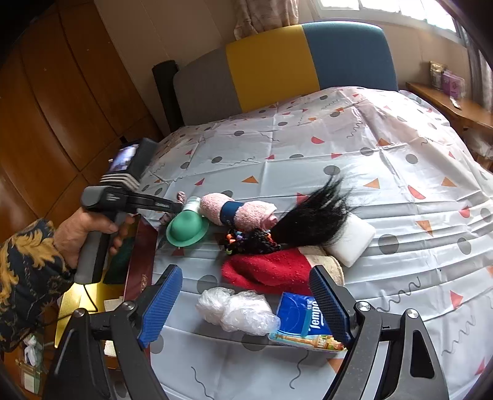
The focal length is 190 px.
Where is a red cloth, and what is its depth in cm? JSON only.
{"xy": [281, 271], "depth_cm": 18.4}
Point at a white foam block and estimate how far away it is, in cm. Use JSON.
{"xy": [356, 235], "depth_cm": 18.6}
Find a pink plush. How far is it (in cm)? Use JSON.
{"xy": [254, 214], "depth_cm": 24.4}
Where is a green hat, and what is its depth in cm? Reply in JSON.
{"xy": [187, 228], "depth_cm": 27.8}
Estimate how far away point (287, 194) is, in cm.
30.0
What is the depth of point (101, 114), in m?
0.86
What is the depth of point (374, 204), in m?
0.23
